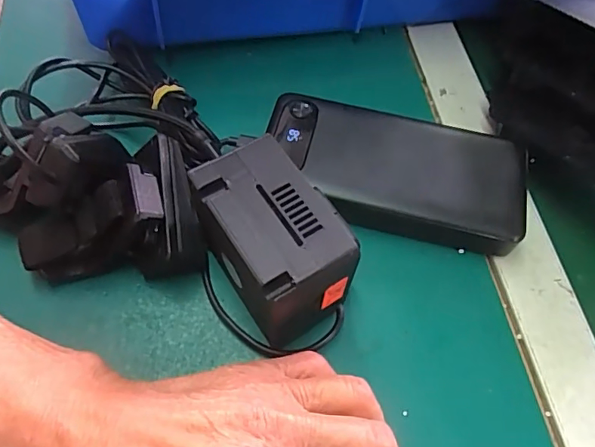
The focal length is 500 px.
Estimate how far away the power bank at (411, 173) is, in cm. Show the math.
Edges: (265, 131), (526, 188)
True size ≈ 16.0 cm
Apparent size = √((526 − 265)² + (188 − 131)²) = 267 px
Distance from the camera = focal length × true size ÷ apparent size = 500 × 16.0 ÷ 267 = 30.0 cm
